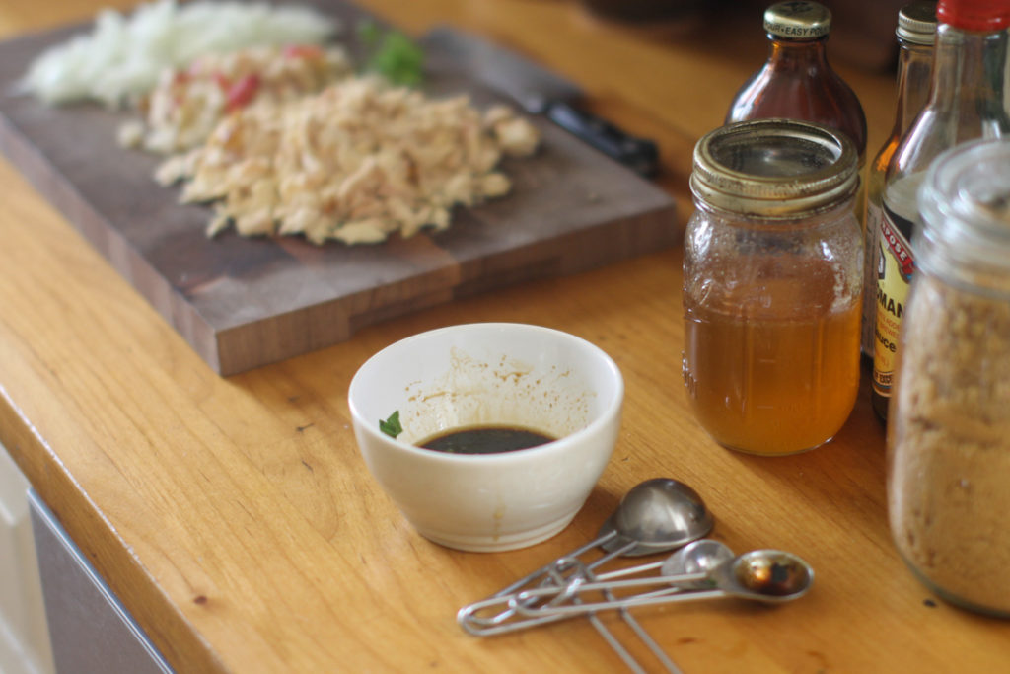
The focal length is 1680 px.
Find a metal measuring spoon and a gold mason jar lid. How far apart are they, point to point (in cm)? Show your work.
Metal measuring spoon: pixel (718, 580), depth: about 65.9 cm
Gold mason jar lid: pixel (773, 168), depth: about 69.4 cm
Difference across the image: about 16.7 cm
Depth difference = 69.4 - 65.9 = 3.5 cm
Total distance = sqrt(difference across the image^2 + depth difference^2) = sqrt(16.7^2 + 3.5^2) = 17.1 cm
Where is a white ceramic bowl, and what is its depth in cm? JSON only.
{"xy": [488, 396], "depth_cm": 74.5}
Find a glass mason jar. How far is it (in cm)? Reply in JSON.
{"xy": [773, 286], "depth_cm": 69.4}
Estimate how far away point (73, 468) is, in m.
0.756
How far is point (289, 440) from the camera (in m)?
0.777
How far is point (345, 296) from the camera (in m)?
0.845
